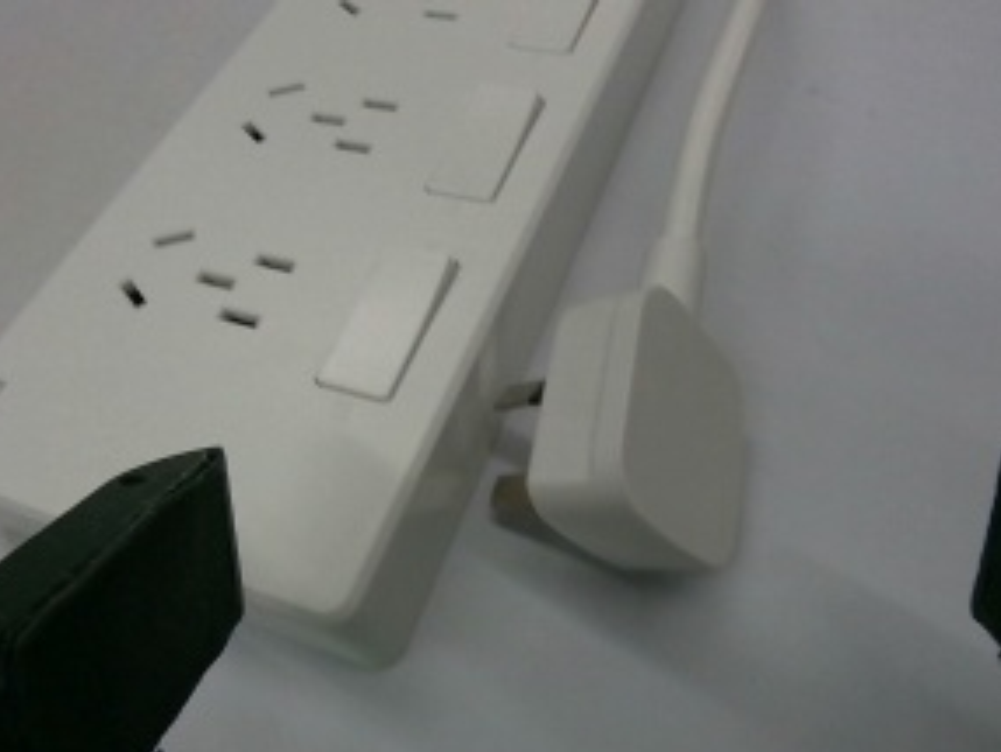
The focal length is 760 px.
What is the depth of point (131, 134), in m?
0.20
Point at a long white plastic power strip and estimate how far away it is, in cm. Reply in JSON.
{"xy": [292, 313], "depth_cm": 13.0}
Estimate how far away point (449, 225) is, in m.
0.14
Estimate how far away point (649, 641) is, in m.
0.12
